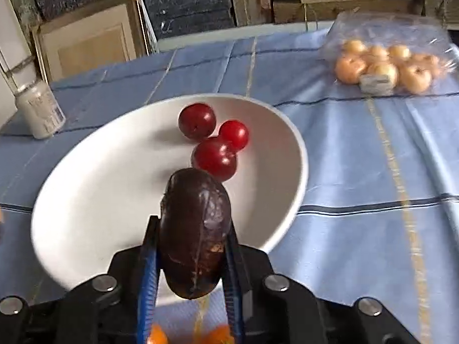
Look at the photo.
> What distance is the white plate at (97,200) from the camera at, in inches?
12.0in.
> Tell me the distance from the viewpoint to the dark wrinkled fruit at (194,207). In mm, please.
99mm.
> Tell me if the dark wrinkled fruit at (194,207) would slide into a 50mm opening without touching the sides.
Yes.
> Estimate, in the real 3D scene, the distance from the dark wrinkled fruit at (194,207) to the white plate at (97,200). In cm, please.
23.0cm.
